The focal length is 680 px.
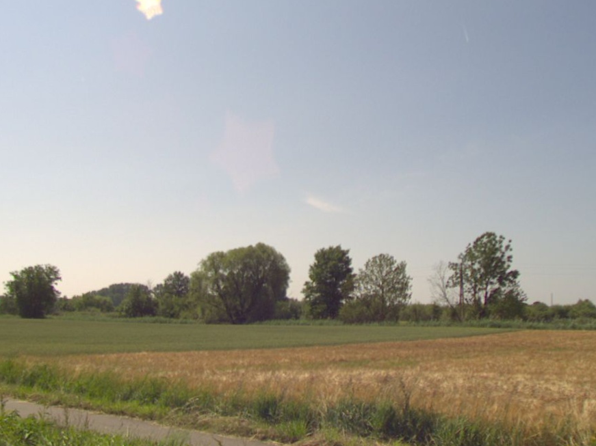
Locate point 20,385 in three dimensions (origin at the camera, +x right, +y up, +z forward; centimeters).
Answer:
(-643, -364, 1506)

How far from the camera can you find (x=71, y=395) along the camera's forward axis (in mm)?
13747

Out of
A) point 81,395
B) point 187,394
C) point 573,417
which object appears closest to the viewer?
point 573,417

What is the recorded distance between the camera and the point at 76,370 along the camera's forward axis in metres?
15.9

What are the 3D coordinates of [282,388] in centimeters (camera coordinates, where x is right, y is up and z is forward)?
(-29, -283, 1184)

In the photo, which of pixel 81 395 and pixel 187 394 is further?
pixel 81 395

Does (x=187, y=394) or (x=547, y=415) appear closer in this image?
(x=547, y=415)

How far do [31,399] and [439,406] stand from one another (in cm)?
813

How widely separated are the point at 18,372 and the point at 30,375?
1.98 feet

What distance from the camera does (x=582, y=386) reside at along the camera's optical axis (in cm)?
1275

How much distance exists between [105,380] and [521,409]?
26.9 ft

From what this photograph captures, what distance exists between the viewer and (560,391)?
481 inches

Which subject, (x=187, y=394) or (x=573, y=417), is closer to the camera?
(x=573, y=417)

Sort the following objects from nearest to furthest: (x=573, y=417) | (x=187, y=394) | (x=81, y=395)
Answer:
1. (x=573, y=417)
2. (x=187, y=394)
3. (x=81, y=395)

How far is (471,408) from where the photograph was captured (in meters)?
9.69

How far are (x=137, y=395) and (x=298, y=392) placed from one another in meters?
3.35

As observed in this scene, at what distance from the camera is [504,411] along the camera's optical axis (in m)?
9.51

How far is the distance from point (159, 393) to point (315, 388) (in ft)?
9.84

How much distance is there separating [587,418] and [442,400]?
2051 millimetres

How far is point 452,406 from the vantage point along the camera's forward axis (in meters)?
9.70

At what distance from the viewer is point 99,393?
13221mm

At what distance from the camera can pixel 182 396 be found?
11944 millimetres

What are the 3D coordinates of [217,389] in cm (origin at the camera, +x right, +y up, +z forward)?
(-146, -291, 1201)
